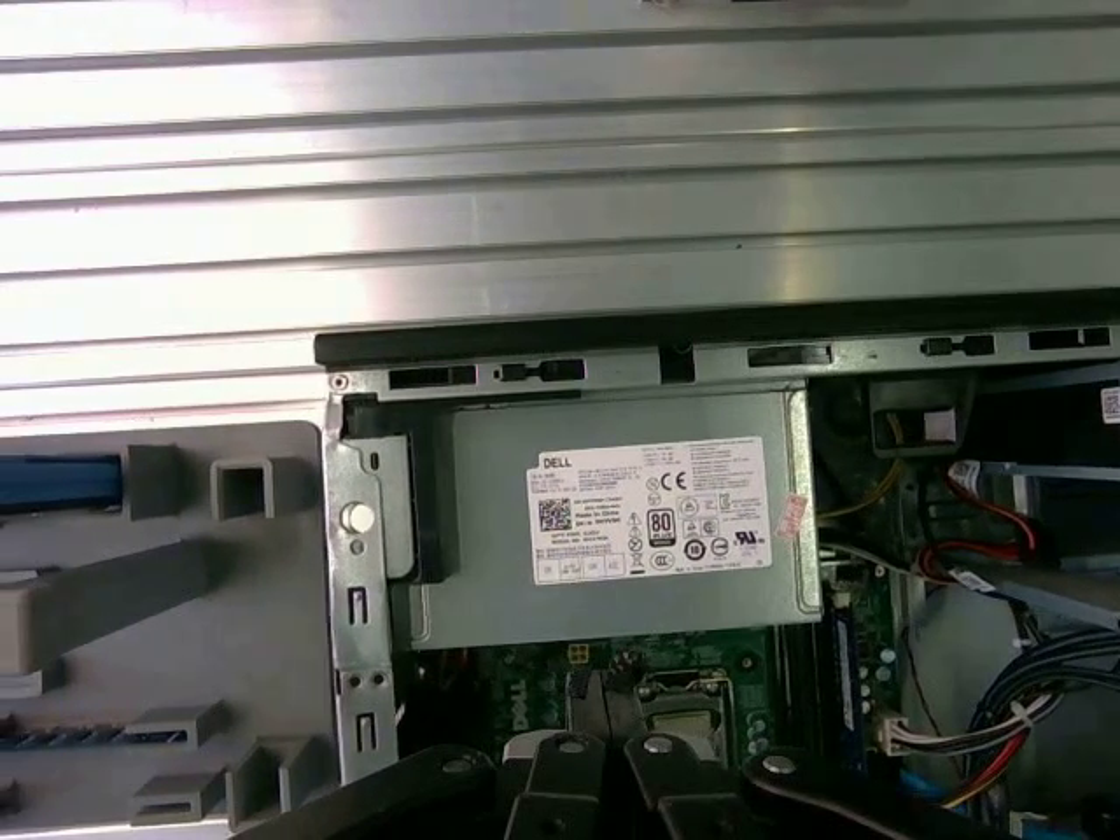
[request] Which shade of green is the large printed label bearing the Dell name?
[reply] The label is white, not green.
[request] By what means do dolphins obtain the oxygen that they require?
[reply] Dolphins surface to breathe air into their lungs through a blowhole.
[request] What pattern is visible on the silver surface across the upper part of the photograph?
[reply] The surface is marked by roughly parallel grooves running horizontally across it.
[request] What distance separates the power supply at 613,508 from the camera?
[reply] Its depth is about 22.3 cm.
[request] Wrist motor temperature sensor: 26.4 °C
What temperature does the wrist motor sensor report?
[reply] 26.4 °C
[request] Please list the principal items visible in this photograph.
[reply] Power supply, circuit board, cables, metal computer chassis, black gripper jaws, ribbed metal surface
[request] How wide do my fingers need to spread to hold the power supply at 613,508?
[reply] Probably around 7.9 cm.
